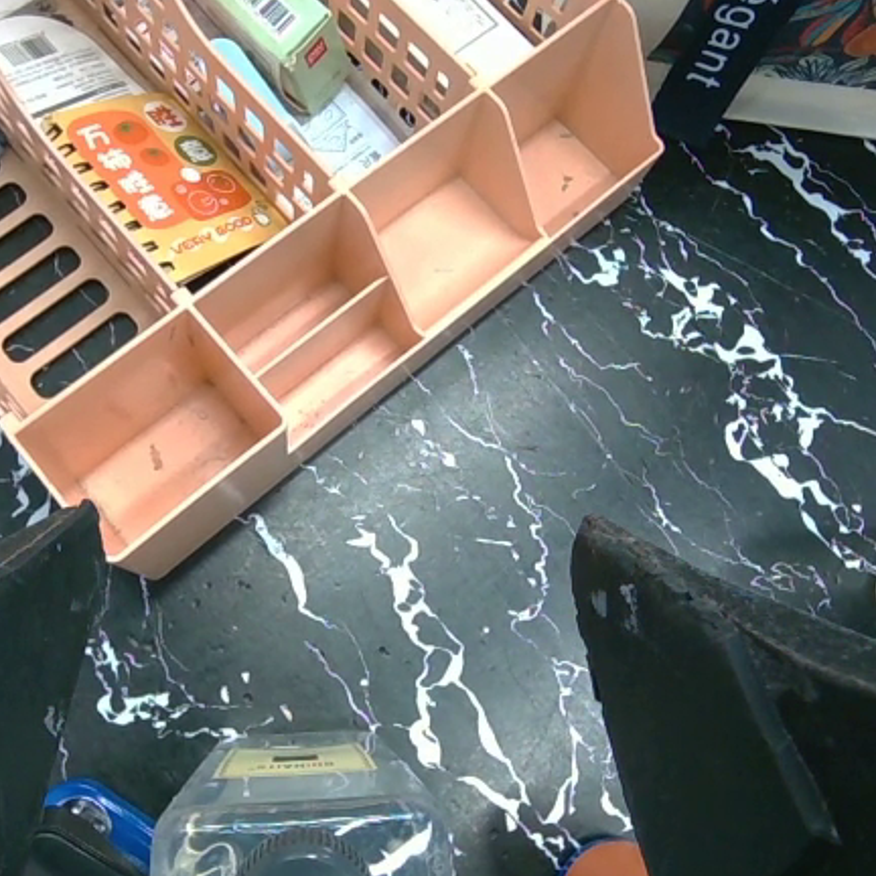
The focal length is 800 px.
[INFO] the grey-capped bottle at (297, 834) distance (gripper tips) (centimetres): 8.3
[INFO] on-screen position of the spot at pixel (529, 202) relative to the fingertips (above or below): above
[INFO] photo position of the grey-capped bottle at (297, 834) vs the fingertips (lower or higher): lower
